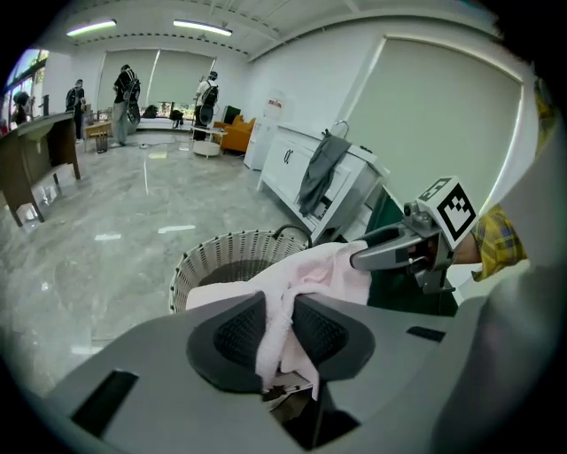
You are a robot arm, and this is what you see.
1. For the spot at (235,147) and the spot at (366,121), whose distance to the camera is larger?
The spot at (235,147)
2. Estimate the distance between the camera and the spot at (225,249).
375 millimetres
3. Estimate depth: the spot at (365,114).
1010 millimetres
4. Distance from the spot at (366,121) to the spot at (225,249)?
1696 millimetres
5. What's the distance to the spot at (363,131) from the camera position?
1076 millimetres
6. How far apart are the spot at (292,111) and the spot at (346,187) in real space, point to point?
1690 millimetres
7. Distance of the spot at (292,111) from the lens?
1578 millimetres
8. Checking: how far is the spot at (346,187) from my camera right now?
746 millimetres
